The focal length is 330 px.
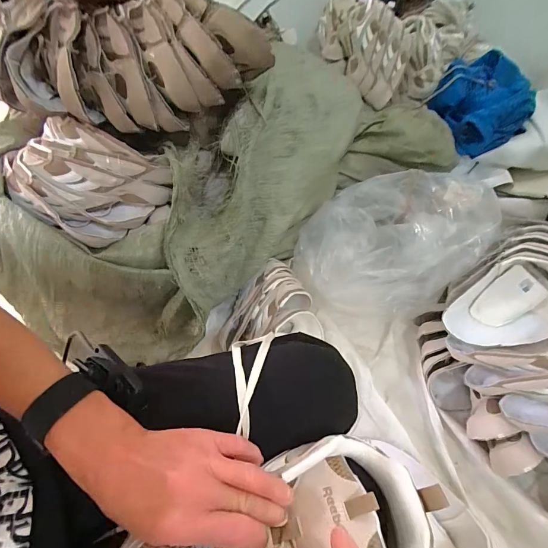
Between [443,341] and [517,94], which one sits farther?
[517,94]

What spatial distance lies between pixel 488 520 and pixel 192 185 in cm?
76.7

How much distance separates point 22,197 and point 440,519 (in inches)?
34.02

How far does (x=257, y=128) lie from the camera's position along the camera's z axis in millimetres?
551

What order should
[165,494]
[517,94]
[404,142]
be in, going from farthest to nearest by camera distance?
[517,94] → [404,142] → [165,494]

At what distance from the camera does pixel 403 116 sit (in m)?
0.995

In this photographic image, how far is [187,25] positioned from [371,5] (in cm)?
81.3

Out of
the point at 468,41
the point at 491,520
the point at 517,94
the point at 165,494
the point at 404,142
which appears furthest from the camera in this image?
the point at 468,41

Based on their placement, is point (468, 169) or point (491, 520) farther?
point (468, 169)

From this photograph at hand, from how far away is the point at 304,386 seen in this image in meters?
0.359

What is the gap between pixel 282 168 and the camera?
612 millimetres

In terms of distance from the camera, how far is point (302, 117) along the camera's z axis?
1.919 ft

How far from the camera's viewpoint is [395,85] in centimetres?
108.3

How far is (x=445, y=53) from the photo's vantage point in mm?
1103

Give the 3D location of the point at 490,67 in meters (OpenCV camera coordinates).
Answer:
(0.736, -0.704, 1.164)

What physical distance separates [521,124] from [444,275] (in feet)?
2.415

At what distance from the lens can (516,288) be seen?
0.645 meters

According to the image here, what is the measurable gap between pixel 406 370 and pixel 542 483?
0.899 ft

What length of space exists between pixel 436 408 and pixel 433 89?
3.312ft

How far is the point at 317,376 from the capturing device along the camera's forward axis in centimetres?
35.5

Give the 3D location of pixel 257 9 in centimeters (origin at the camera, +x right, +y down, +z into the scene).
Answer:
(-3.1, -48.3, 61.1)

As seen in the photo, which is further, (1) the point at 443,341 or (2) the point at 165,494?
(1) the point at 443,341

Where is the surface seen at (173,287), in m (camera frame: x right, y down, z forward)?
(-0.191, 0.026, 0.625)
